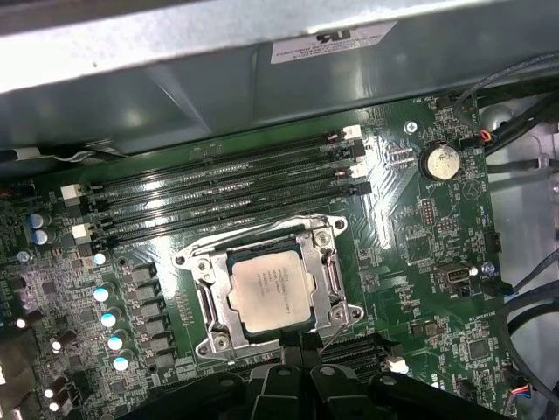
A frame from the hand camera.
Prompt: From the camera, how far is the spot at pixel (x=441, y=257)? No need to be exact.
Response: 21 cm

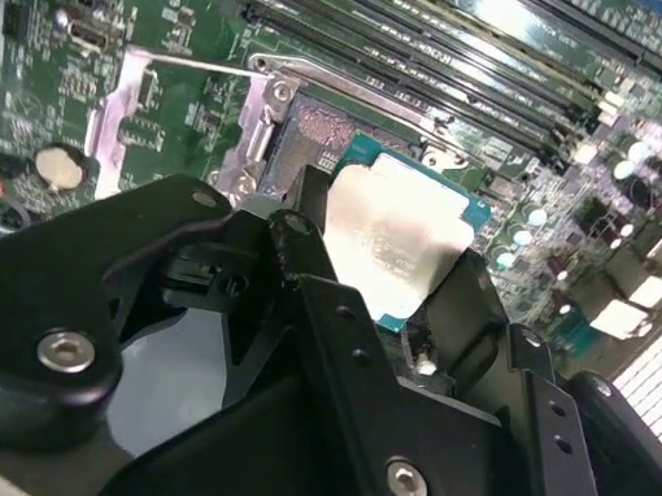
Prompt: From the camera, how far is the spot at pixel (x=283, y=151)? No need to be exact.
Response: 23 cm

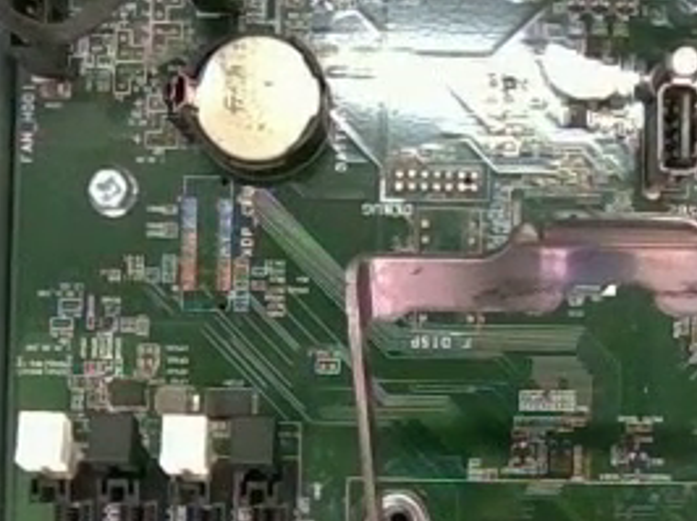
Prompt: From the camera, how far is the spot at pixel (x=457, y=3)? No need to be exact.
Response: 18 cm

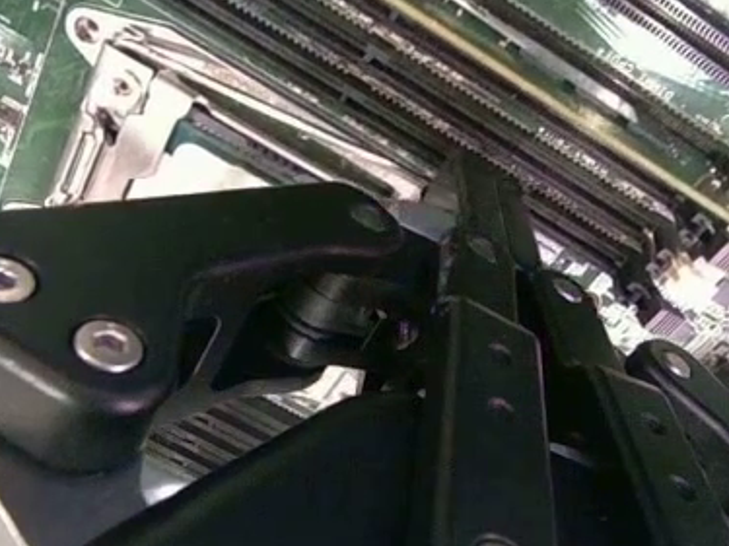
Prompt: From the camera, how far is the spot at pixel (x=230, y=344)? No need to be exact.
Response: 10 cm

